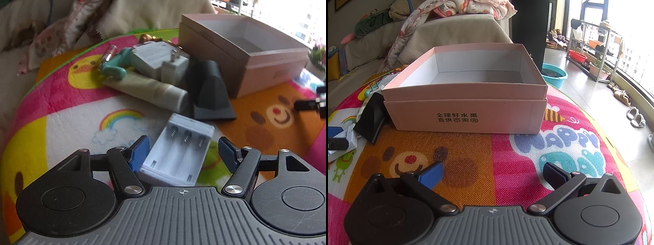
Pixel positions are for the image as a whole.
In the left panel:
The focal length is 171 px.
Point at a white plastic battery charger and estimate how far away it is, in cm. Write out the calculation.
Location: (180, 151)
Endpoints: (154, 144), (203, 163)
Size in pixels = √((203 − 154)² + (163 − 144)²) = 53 px
True size ≈ 4.8 cm
Distance = focal length × true size ÷ size in pixels = 171 × 4.8 ÷ 53 = 15.5 cm
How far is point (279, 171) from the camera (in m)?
0.067
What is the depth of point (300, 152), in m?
0.164
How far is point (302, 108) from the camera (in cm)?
20.8
